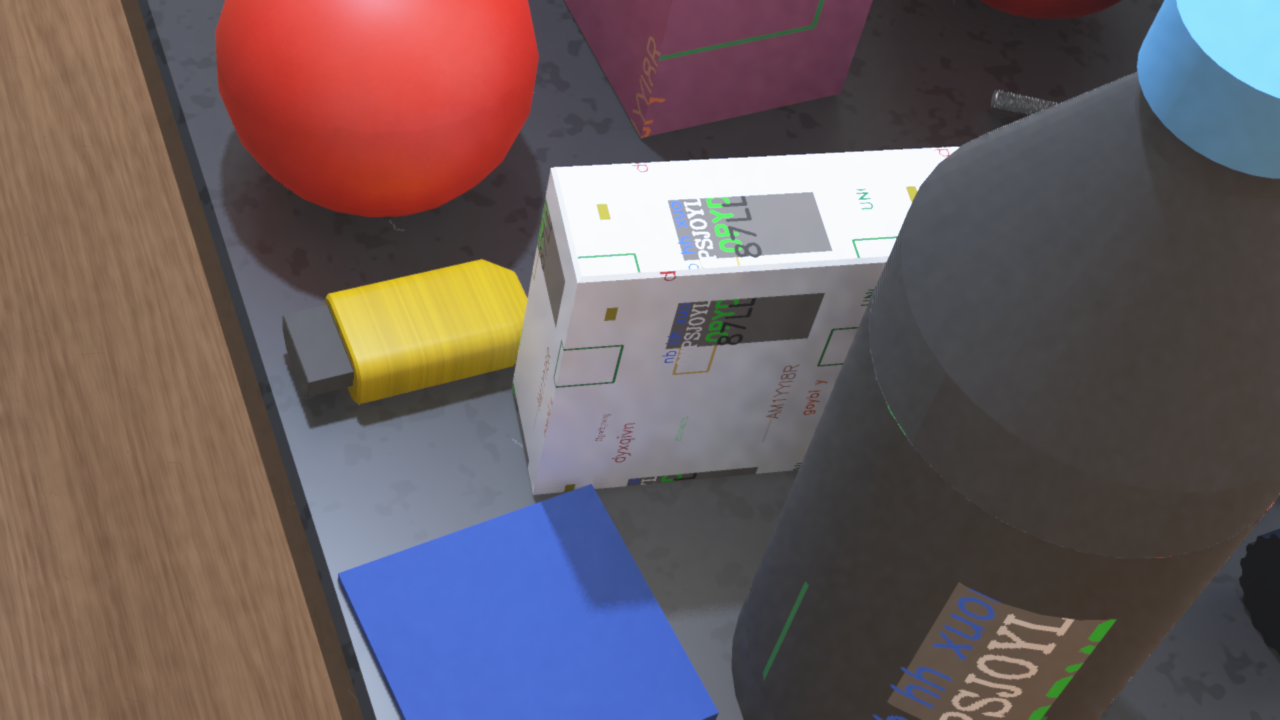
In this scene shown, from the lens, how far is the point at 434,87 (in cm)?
38.5

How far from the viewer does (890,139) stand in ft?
1.543

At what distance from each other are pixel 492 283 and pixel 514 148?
0.055 metres

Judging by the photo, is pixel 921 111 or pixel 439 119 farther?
pixel 921 111

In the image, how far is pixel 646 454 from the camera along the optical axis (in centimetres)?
38.8

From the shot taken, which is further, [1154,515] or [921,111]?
[921,111]

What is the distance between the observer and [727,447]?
392 millimetres

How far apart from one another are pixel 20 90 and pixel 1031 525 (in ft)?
4.011

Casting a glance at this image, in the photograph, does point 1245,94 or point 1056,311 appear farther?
point 1056,311

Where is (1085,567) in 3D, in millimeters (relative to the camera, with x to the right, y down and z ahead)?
(65, 31, 276)

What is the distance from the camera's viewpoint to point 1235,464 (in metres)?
0.259

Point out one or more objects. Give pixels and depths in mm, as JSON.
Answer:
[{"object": "box", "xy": [699, 311], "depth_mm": 349}]

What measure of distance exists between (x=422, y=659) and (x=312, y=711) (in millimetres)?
783

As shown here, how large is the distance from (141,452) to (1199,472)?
1.024 m

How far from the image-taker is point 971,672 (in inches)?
12.02

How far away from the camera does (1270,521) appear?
0.419 metres

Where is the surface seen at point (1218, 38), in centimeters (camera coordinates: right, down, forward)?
(7.1, -3.9, 23.0)

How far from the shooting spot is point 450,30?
15.18 inches
